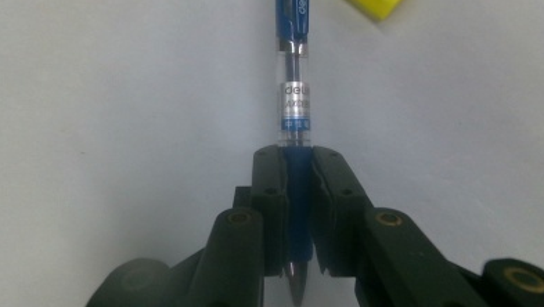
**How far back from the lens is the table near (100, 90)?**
About 0.138 m

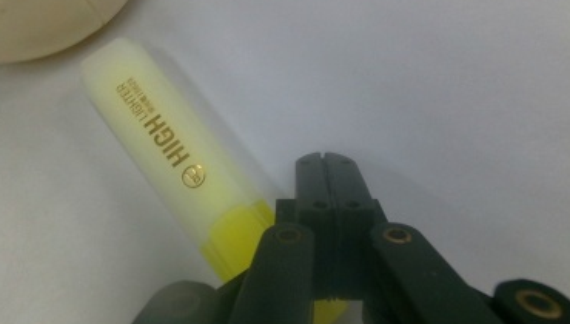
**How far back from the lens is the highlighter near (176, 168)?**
About 0.108 m

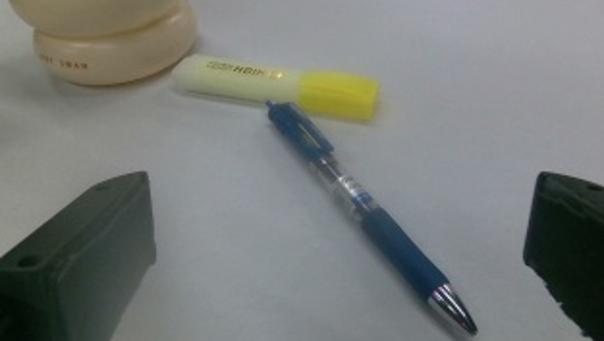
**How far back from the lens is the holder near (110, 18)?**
About 0.225 m

